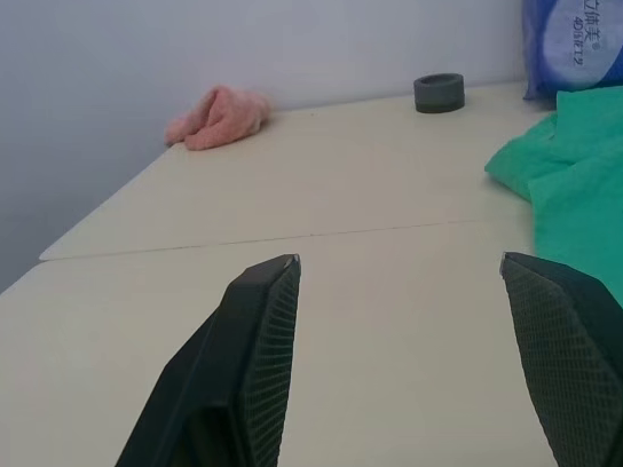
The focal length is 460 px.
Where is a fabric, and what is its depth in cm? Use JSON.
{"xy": [226, 117], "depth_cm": 58.4}
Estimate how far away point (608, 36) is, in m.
0.47
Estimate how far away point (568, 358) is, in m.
0.07
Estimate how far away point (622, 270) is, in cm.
23.9
